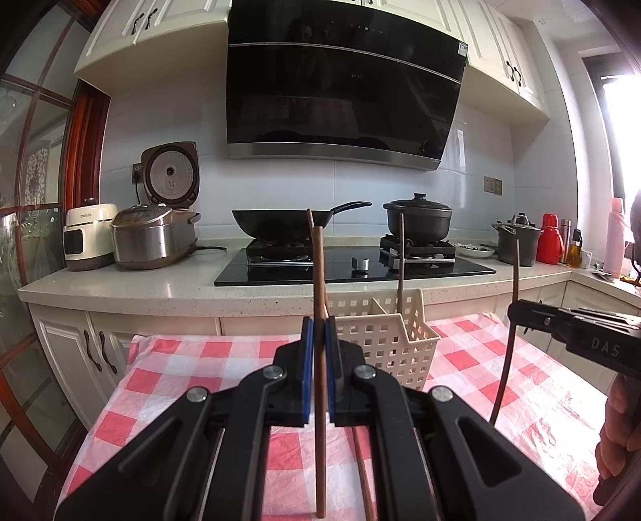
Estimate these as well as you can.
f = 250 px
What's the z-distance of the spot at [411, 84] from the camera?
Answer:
The spot at [411, 84] sits about 70.6 cm away.
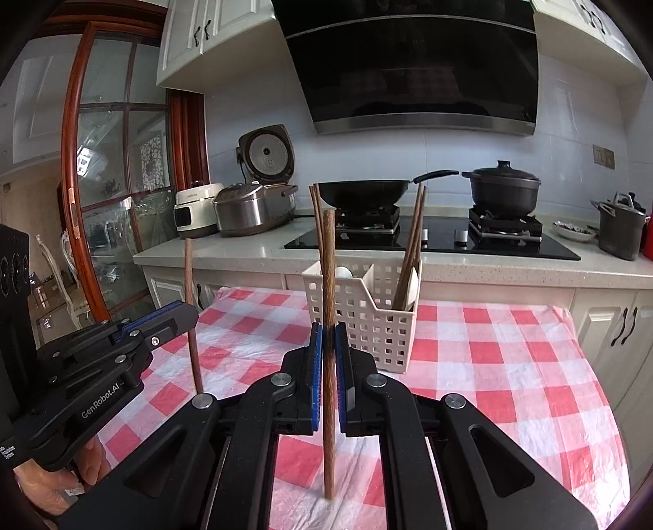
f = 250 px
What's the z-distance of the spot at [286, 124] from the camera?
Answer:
The spot at [286, 124] sits about 103.5 cm away.
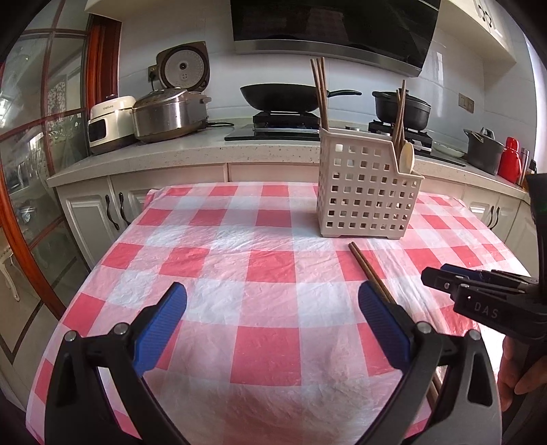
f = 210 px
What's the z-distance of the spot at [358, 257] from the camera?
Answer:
The spot at [358, 257] sits about 25.7 cm away.
